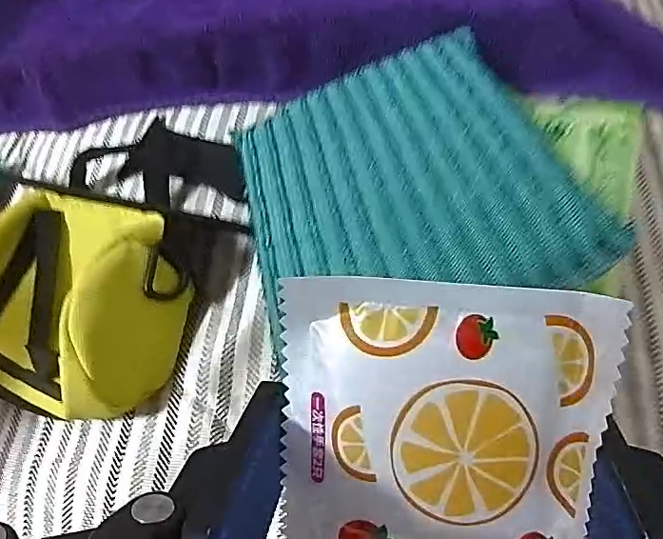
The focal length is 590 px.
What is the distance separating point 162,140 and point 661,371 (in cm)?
20.0

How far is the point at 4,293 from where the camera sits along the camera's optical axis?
192mm

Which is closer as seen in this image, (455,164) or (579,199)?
(579,199)

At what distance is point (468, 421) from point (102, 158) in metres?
0.198

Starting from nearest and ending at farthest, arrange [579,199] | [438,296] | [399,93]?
[438,296] < [579,199] < [399,93]

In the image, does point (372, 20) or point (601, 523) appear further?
point (372, 20)

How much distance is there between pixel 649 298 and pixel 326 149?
0.358 feet

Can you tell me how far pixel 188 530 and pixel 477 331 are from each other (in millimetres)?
56

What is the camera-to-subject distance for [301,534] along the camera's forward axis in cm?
10.7

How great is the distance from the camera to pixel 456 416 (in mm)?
96

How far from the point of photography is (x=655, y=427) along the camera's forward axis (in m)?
0.139

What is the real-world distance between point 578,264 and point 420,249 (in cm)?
3.8

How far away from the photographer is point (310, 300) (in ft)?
0.339

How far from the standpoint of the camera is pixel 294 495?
0.354 ft

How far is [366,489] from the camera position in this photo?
102 mm

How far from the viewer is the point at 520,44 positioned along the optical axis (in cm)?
19.3

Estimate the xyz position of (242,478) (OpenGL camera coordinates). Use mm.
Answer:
(-15, -33, -89)

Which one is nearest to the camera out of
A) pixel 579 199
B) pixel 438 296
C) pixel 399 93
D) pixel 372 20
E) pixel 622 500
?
pixel 622 500

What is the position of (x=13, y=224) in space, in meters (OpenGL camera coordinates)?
(-0.121, 0.015, -0.197)

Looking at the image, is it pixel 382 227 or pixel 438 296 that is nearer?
pixel 438 296

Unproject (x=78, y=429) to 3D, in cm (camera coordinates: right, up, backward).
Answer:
(-8.3, -5.1, -17.2)

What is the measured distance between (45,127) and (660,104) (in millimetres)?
267

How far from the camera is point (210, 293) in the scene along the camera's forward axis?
0.620 feet
